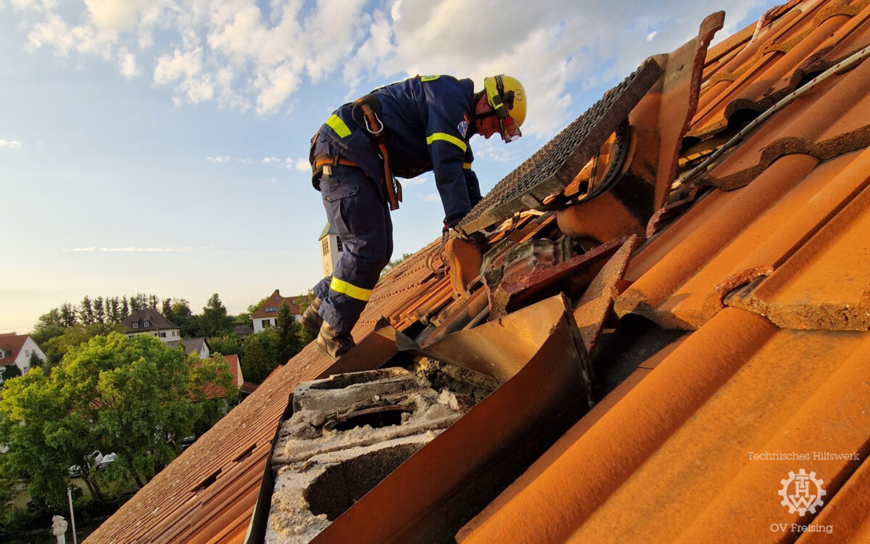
what is distance of the rusty metal panel at x=561, y=153 to the camera
(in meters) Just the number.
Answer: 1.564
If I'm looking through this camera, how far away is the worker on roof? (in meters) Just the number.
Answer: 2.295
Depth to the yellow safety helmet, please. (in meters) Just the number.
Answer: 2.410
Judging by depth only, is pixel x=816, y=424 nearer to the viewer than pixel x=519, y=405? Yes or no?
Answer: yes
the camera and pixel x=676, y=268 less than 0.8 m apart? Yes or no?
Answer: no
